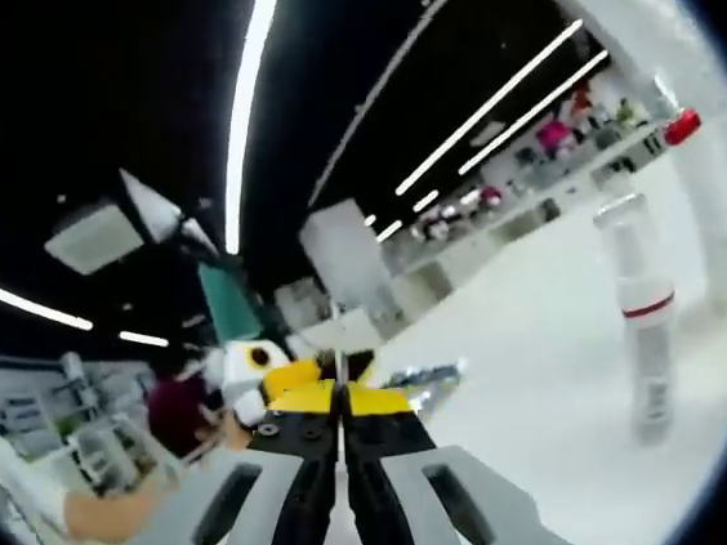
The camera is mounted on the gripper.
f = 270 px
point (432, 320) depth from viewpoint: 0.628m
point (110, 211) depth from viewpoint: 1.664m
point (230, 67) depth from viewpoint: 1.568m
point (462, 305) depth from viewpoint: 0.591m
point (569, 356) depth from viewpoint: 0.189m
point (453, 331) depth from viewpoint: 0.468m
